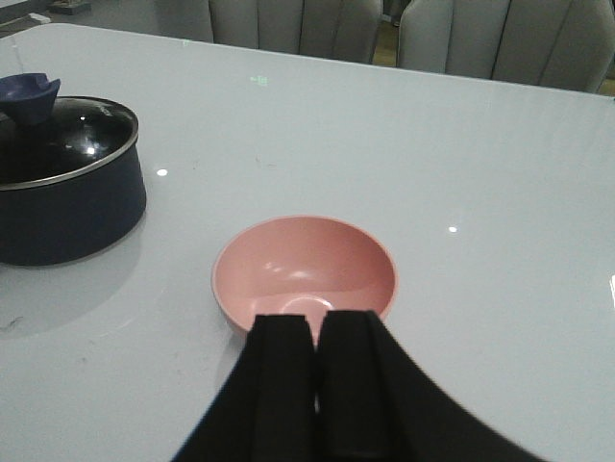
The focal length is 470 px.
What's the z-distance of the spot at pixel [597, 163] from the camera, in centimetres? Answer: Depth: 59.8 cm.
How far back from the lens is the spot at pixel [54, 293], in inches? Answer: It's about 15.8 in away.
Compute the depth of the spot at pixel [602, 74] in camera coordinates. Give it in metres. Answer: About 1.032 m from the camera.
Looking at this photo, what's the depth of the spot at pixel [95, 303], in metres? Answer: The depth is 0.392 m.
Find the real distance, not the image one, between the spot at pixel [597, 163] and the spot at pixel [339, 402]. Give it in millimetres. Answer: Around 639 mm, point to point.
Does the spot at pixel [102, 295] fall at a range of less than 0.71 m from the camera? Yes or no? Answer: Yes
